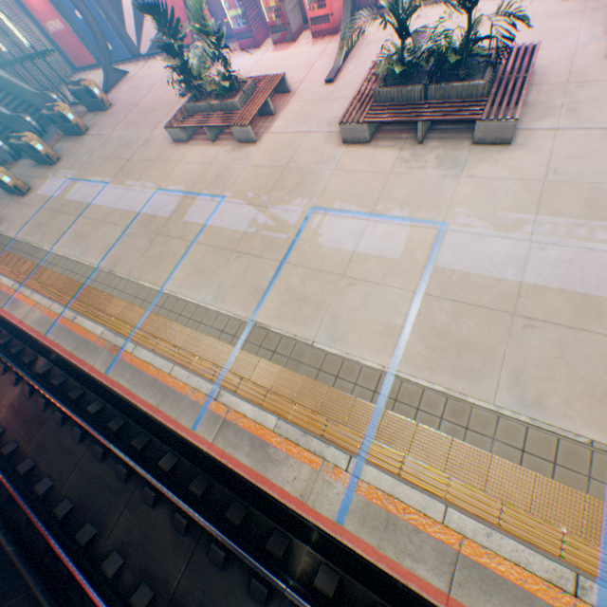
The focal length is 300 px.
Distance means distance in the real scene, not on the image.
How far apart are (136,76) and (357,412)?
21.2 meters

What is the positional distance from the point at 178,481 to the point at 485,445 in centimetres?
608

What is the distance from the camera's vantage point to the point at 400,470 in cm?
439

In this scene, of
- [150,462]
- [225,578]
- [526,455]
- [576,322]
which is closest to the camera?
[526,455]

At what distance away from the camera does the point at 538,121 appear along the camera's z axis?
6.56 metres

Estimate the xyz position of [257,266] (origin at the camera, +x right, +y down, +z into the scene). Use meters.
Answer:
(-1.08, -0.86, 7.14)

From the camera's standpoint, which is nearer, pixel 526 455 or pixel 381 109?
pixel 526 455

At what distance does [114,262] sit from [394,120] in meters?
8.58

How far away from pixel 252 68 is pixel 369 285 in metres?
11.8

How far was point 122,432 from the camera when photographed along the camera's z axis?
7668 mm

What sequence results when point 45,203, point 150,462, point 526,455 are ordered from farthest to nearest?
point 45,203 > point 150,462 > point 526,455

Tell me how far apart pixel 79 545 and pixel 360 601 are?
5.96 meters

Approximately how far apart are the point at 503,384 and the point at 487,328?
900 millimetres

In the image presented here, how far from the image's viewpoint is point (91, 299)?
8.60m

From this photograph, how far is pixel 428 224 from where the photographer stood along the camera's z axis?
6.21 meters

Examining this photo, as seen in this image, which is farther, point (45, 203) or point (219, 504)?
point (45, 203)

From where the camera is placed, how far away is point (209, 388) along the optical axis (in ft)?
19.8

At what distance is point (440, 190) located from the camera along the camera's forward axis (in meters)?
6.52

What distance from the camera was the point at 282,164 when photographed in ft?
28.7

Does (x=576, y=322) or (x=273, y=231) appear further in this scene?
(x=273, y=231)

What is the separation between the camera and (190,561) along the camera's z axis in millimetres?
5812

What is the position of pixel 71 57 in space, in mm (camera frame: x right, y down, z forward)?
(-15210, -16143, 19906)

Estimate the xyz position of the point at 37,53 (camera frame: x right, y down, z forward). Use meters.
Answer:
(-13.16, -12.36, 15.01)
